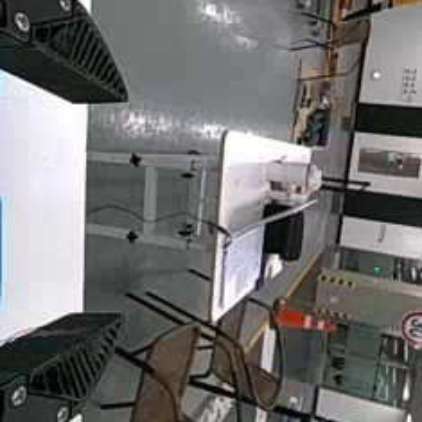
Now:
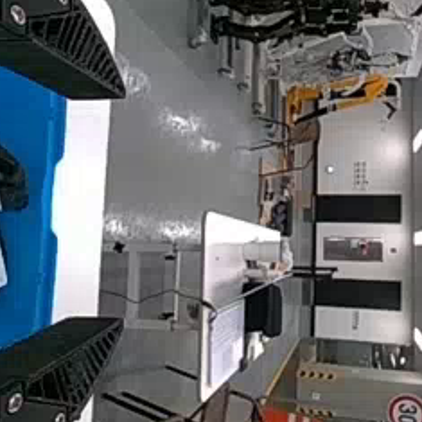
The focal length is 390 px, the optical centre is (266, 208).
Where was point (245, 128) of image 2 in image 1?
[286, 25]
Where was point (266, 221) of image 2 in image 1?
[301, 130]
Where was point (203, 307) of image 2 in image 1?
[218, 233]
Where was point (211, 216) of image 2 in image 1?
[231, 135]
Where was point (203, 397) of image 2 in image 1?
[216, 315]
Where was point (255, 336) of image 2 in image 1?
[274, 257]
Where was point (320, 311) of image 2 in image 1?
[348, 222]
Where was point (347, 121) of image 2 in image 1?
[403, 20]
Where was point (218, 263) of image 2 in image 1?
[237, 185]
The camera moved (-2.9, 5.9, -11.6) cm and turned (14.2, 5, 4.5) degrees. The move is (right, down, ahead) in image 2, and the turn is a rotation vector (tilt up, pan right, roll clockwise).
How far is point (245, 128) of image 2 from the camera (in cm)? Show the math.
Match in image 1: (286, 25)
Lens distortion: small
With the camera's turn undone = (286, 25) rotated by (-14.2, -5, -4.5) degrees = (242, 133)
Shift in y = 133 − 128 = 5 px, too small to triangulate
Estimated depth ≈ 421.1 cm
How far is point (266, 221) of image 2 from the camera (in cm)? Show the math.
Match in image 1: (301, 130)
Lens distortion: small
With the camera's turn undone = (301, 130) rotated by (-14.2, -5, -4.5) degrees = (264, 227)
Shift in y = 227 − 221 = 6 px, too small to triangulate
Estimated depth ≈ 509.9 cm
